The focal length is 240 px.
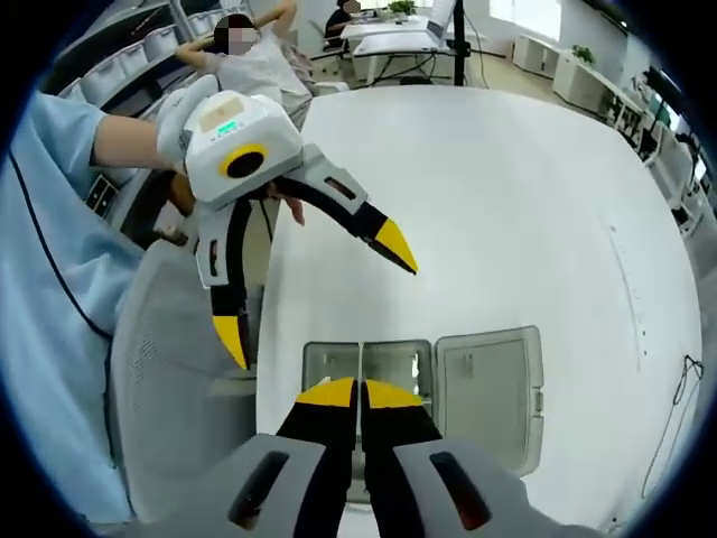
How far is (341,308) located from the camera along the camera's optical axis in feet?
0.868

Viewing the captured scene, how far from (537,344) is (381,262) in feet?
0.655

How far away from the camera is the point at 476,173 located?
314 mm

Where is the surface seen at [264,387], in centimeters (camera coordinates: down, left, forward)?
(13.2, 11.1, 24.0)

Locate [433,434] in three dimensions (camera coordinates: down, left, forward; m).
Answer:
(0.051, -0.023, 0.061)

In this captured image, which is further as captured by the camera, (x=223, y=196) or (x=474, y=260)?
(x=474, y=260)

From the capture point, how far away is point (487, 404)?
0.176m

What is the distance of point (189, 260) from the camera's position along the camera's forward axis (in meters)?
0.211

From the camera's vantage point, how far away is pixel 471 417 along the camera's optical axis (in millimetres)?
173

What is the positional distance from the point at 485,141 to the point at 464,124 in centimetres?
6.4

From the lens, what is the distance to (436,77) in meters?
1.577

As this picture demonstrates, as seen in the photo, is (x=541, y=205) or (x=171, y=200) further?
(x=171, y=200)

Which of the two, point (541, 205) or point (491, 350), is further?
point (541, 205)

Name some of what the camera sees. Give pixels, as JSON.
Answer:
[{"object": "mesh office chair", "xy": [169, 359]}]

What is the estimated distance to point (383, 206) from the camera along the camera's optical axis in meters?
0.312

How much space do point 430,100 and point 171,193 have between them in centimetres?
160.0

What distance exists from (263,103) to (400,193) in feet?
0.821

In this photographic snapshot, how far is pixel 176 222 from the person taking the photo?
3.837 feet
